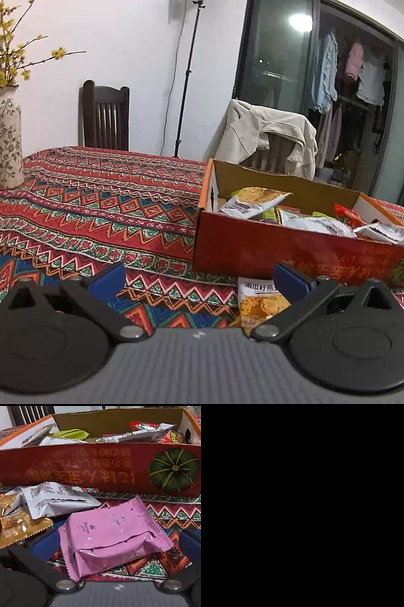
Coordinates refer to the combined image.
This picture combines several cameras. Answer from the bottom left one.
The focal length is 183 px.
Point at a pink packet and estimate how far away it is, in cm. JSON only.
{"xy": [112, 531], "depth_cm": 14.3}
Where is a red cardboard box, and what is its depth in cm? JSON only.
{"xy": [95, 470], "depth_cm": 22.2}
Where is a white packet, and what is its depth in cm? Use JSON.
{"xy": [53, 497], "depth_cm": 20.3}
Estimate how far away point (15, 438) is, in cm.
30.5
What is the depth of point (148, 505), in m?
0.212
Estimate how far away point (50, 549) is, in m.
0.110
